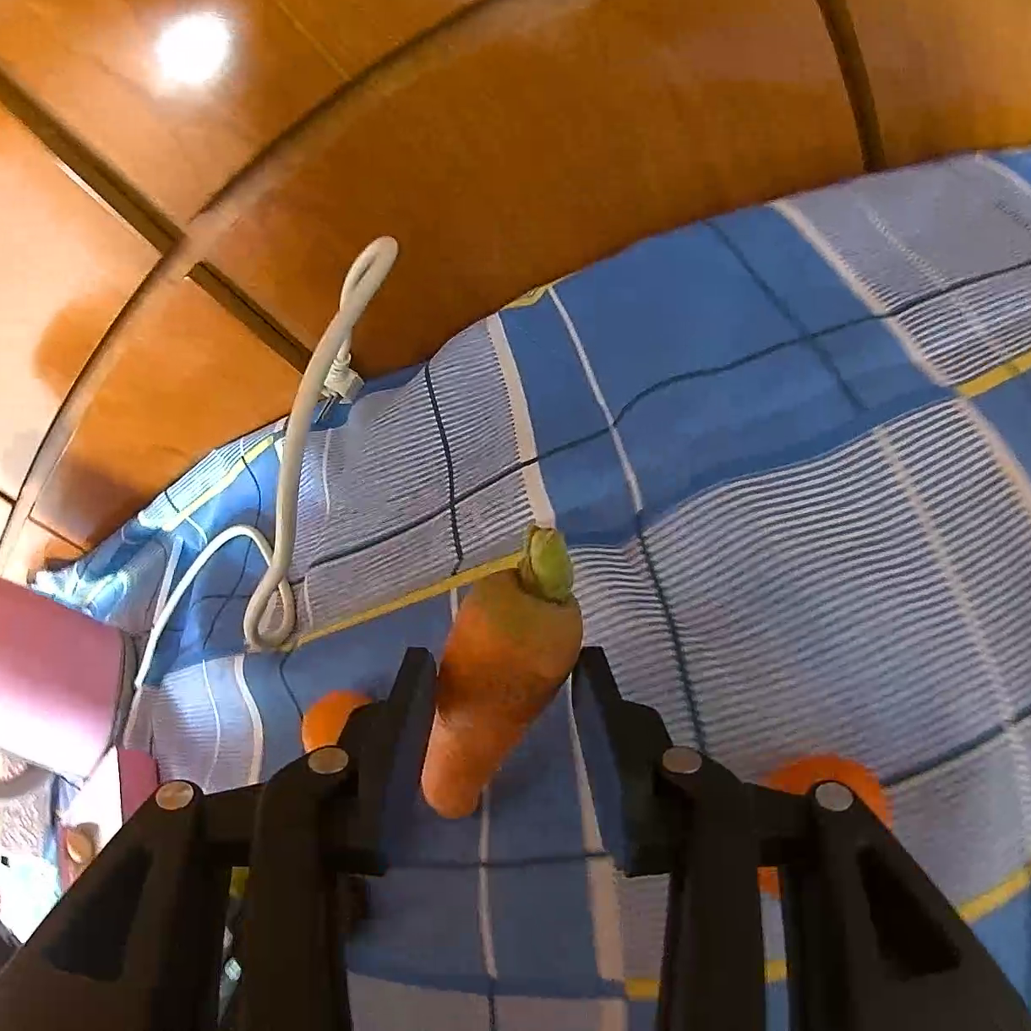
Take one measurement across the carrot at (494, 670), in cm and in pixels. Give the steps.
Physical size ≈ 2.8 cm
Opposite edges: (447, 638), (546, 705)
Apparent size = √((546 − 447)² + (705 − 638)²) = 120 px
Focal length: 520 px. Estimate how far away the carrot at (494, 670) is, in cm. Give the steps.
Distance = focal length × physical size ÷ apparent size = 520 × 2.8 ÷ 120 = 12.1 cm
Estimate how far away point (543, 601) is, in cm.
11.3
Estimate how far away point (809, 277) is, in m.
0.18
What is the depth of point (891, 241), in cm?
16.3
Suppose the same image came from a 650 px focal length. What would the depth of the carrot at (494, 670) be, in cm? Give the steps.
Distance = focal length × physical size ÷ apparent size = 650 × 2.8 ÷ 120 = 15.2 cm
